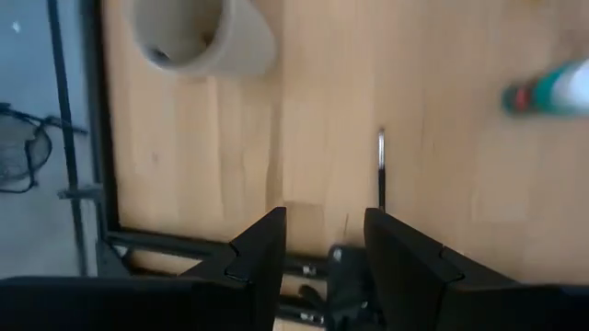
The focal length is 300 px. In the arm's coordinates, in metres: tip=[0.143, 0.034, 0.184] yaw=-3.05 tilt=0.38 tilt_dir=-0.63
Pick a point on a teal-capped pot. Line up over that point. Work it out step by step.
Teal-capped pot: pixel (552, 92)
Where the gripper would land: (366, 168)
Gap right in the image ≈ 0.119 m
Gap up in the image ≈ 0.058 m
Image right, in the arm's axes = (cos(yaw), sin(yaw)) = (cos(-3.05), sin(-3.05)) = (-0.996, -0.091)
Image up, in the arm's axes = (-sin(yaw), cos(yaw)) = (0.091, -0.996)
Move = gap right × image right + gap up × image up = 0.119 × (-0.996, -0.091) + 0.058 × (0.091, -0.996) = (-0.113, -0.069) m
Goal = tip + move = (0.143, 0.034) + (-0.113, -0.069) = (0.030, -0.035) m
Length of the move = √((-0.113)² + (-0.069)²) = 0.132 m
Lined up to begin with (within 0.02 m)? 0.132 ≥ 0.02, so no
